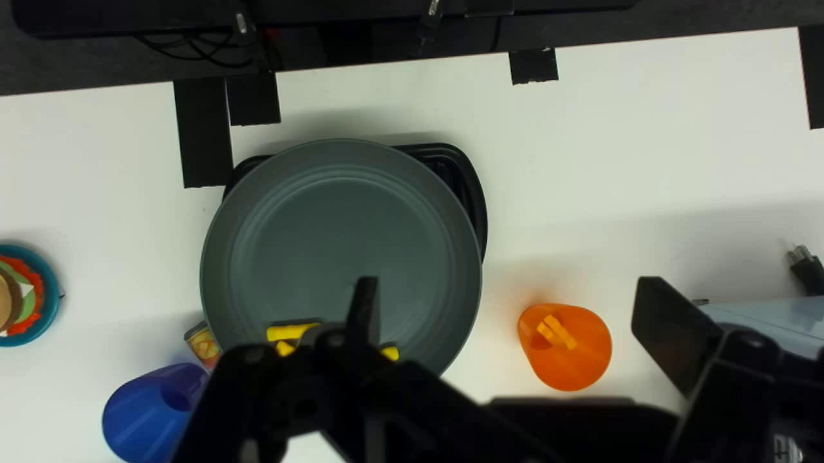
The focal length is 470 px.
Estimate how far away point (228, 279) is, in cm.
45.3
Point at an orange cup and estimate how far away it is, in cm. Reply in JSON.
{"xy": [562, 332], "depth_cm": 41.9}
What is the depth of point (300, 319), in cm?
45.8
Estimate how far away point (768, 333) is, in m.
0.394
